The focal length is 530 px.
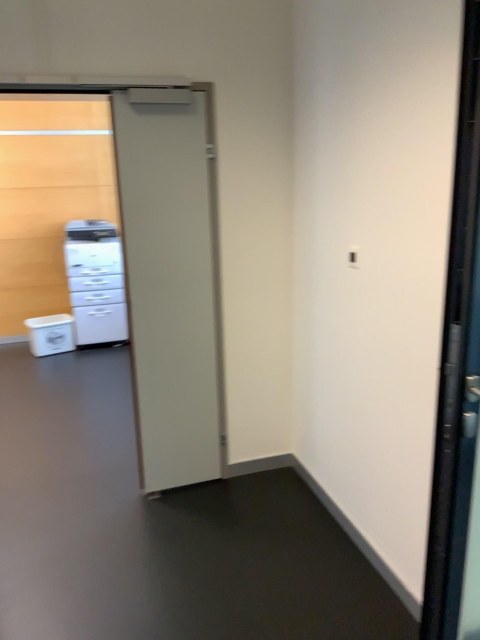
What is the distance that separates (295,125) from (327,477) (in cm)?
173

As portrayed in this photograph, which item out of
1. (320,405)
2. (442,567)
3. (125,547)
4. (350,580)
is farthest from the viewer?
(320,405)

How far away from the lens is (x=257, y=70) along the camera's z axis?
254 centimetres

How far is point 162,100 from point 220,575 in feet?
6.80

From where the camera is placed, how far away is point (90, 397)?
13.5ft

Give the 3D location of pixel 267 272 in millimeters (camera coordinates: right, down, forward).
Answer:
(149, -212, 2793)

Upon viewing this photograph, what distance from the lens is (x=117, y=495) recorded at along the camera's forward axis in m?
2.83

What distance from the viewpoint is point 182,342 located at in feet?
8.95

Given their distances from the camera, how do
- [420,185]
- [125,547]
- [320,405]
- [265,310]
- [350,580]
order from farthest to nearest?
[265,310] > [320,405] > [125,547] > [350,580] > [420,185]

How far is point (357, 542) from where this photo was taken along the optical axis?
236cm

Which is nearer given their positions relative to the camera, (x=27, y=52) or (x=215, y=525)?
(x=27, y=52)

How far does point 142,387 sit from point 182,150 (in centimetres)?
118

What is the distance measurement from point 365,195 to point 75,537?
2.00 m

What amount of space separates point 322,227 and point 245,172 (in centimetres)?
52

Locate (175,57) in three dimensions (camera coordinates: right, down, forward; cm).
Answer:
(-29, -116, 241)

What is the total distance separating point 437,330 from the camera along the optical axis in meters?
1.66

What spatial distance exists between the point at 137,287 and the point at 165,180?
530 mm

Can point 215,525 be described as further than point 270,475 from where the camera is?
No

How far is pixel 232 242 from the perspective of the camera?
2703mm

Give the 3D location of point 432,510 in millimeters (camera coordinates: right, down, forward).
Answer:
(550, 560, 1517)

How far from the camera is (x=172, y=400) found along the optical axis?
2779 millimetres

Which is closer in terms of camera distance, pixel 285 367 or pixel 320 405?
pixel 320 405

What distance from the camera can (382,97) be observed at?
6.05 feet
